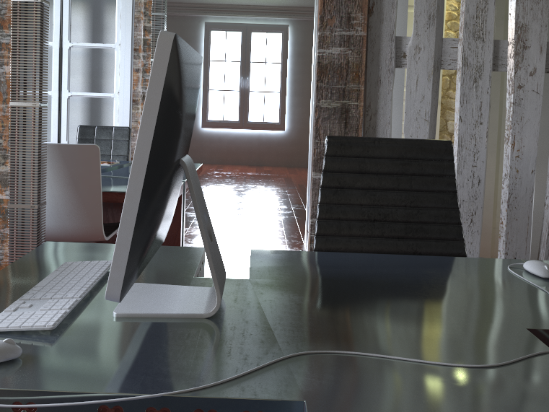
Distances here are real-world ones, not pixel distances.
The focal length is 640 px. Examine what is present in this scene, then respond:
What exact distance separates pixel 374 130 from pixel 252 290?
4.09 feet

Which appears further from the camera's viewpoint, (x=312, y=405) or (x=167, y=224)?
(x=167, y=224)

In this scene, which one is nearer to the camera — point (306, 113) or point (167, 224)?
point (167, 224)

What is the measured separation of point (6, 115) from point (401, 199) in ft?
4.99

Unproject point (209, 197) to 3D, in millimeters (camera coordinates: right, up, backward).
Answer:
(-788, 107, -7748)

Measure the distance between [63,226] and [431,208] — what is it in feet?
5.59

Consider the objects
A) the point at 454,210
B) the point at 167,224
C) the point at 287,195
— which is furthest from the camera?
the point at 287,195

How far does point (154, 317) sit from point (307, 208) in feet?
15.7

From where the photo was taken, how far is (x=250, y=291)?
132cm

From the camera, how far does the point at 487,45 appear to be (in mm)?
2377

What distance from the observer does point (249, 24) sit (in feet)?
38.2

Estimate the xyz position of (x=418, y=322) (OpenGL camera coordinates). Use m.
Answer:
(0.26, -0.21, -1.18)

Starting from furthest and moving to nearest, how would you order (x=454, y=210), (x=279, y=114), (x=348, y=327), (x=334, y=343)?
1. (x=279, y=114)
2. (x=454, y=210)
3. (x=348, y=327)
4. (x=334, y=343)

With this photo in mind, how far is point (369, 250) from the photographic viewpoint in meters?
2.05

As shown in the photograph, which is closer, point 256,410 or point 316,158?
point 256,410

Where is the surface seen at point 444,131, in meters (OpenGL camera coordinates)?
(1.58, 0.69, -5.94)

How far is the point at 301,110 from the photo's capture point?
12041 millimetres

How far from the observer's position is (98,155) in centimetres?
282

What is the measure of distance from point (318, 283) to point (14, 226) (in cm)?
153

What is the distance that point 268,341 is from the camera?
3.44 ft

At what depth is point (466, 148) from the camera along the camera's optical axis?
2.43 metres

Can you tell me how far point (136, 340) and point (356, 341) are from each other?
0.35 m

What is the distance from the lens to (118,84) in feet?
18.0
